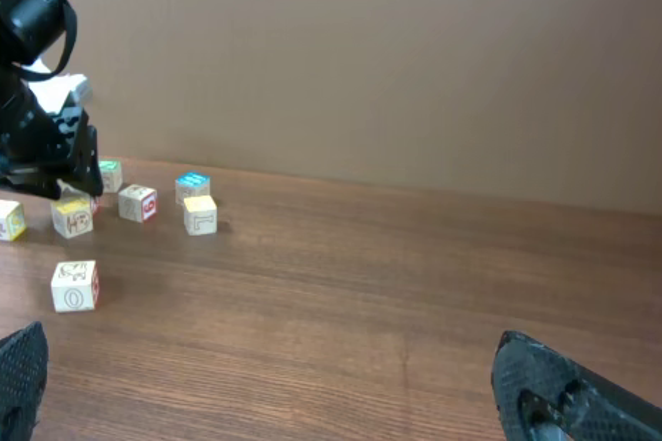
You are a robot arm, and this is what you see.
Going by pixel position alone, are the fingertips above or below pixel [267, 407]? above
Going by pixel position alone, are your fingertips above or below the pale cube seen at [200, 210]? below
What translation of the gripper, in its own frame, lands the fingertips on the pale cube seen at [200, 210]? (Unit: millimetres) 75 to the left, then 154 down, then 352 forward
